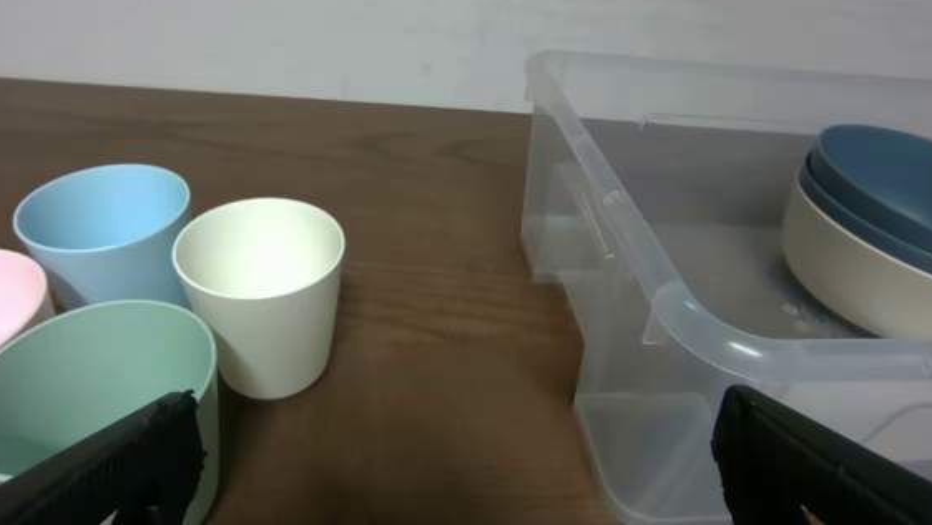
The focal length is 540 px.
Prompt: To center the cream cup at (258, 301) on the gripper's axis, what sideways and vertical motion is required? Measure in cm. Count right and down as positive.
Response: [-7.9, 5.6]

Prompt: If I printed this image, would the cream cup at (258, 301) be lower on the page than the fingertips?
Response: no

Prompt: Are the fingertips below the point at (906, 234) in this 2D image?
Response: yes

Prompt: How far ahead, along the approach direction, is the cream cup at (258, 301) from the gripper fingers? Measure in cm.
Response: 12.0

